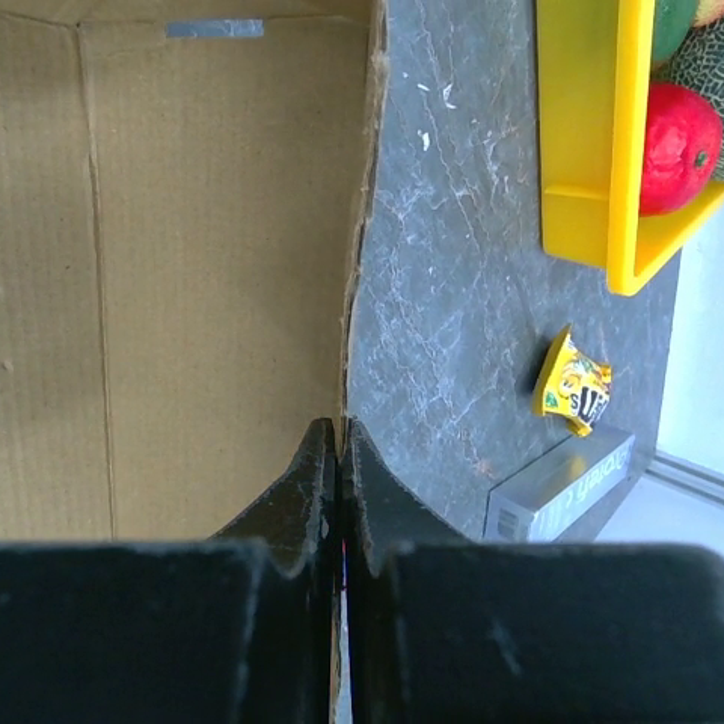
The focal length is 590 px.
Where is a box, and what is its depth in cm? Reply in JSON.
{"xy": [540, 501], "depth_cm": 41.9}
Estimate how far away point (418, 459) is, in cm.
35.1
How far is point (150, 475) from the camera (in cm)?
22.6
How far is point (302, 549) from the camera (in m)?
0.07
